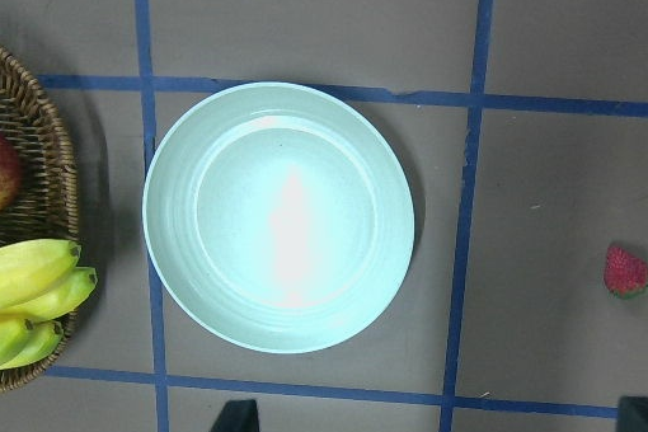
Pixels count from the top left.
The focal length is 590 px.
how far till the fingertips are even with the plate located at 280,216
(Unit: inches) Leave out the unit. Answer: 11.5
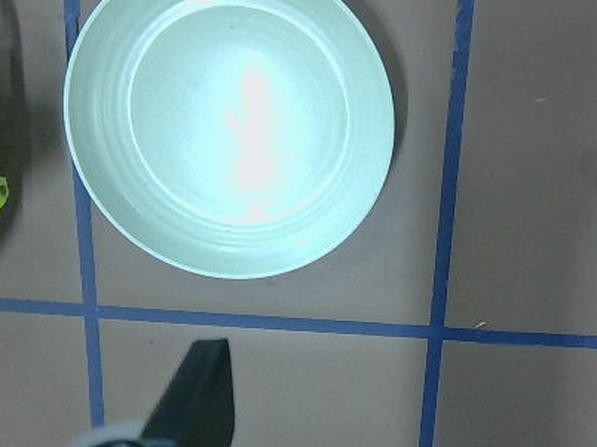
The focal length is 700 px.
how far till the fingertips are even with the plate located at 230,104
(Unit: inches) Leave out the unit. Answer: 10.9
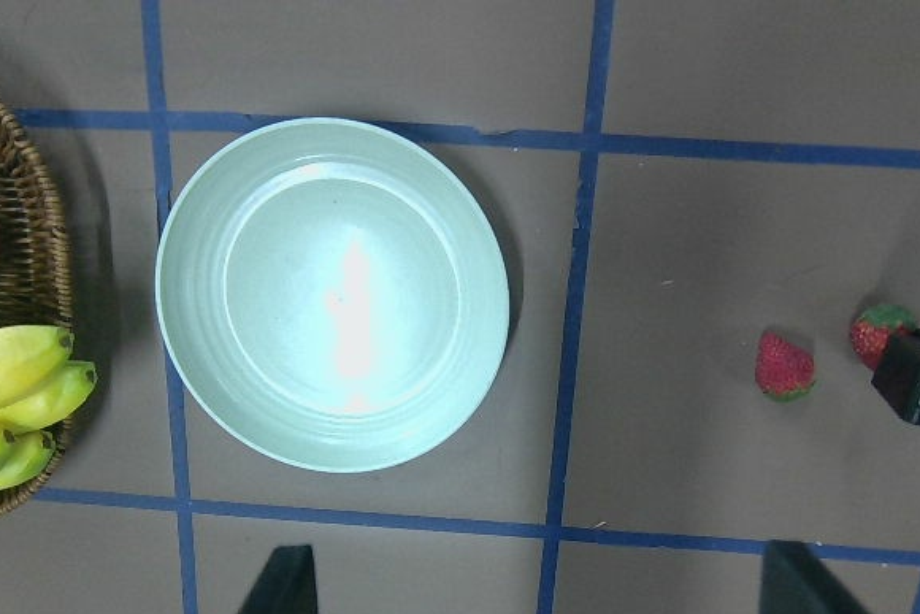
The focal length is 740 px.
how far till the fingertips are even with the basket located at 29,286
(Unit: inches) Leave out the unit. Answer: 10.9
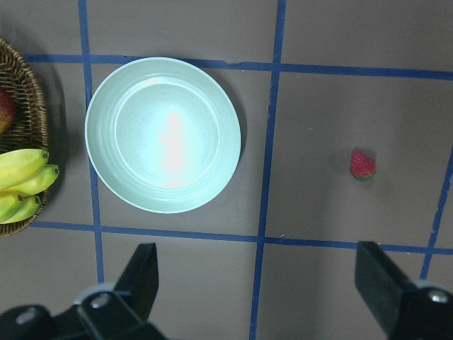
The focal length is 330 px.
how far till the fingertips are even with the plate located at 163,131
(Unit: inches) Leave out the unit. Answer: 11.0
